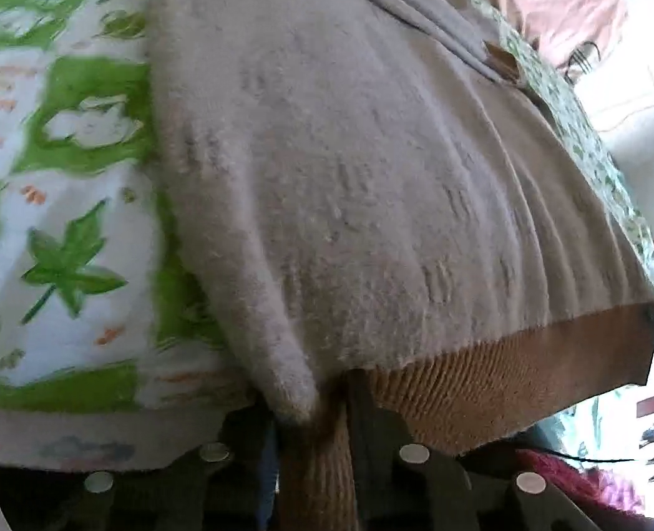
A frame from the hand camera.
I need to know: is the spot at pixel x=463, y=528 over 1 inch from the camera? Yes or no?
Yes.
For the spot at pixel x=131, y=464 and the beige knit sweater near x=356, y=161, which is farther from the camera?
The beige knit sweater near x=356, y=161.
the spot at pixel x=502, y=229 further than 9.4 inches from cam
Yes or no?
No.
Depth check: is the spot at pixel x=76, y=211 in front of the spot at pixel x=470, y=269 from the camera's point of view? Yes or no?
Yes.
What's the camera's distance to the spot at pixel x=258, y=472 in inches?
Depth: 2.9 inches.
Find the distance between the spot at pixel x=155, y=20 and the camera. Measure in inches.
Depth: 4.4 inches.
